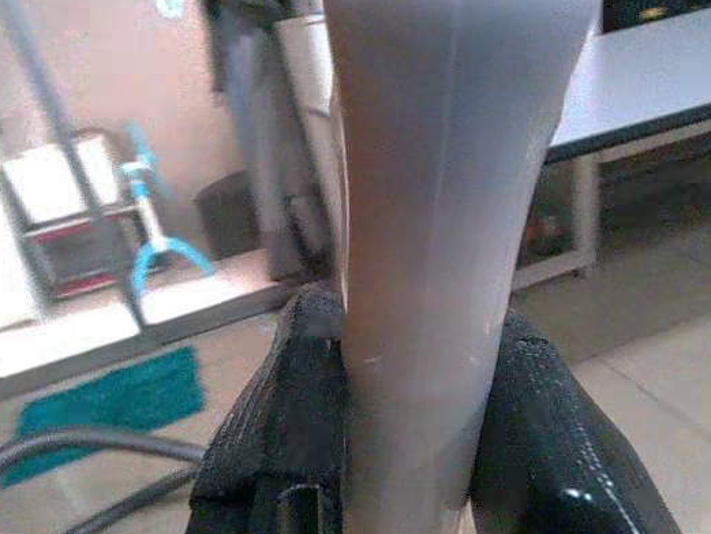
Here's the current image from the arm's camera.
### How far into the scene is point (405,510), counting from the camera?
7.9 centimetres

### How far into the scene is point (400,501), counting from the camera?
7.7 centimetres

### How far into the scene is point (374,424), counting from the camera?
7.0 centimetres

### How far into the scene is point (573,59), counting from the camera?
6.3 centimetres

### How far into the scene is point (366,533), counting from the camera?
8.3 centimetres

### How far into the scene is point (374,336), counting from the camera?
6.5 centimetres

